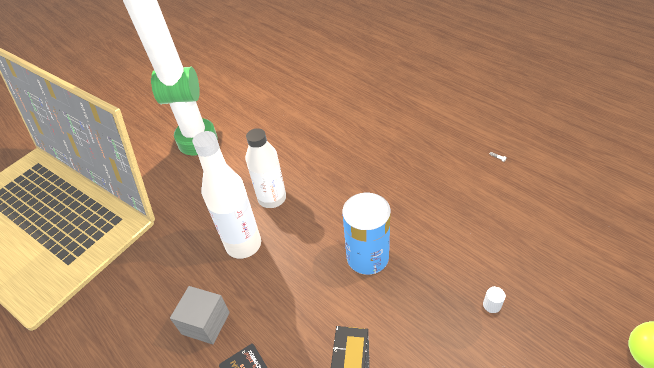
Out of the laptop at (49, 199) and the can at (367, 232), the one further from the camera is the laptop.
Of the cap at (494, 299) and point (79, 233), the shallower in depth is the cap at (494, 299).
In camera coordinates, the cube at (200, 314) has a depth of 639 millimeters.
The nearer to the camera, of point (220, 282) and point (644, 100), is point (220, 282).
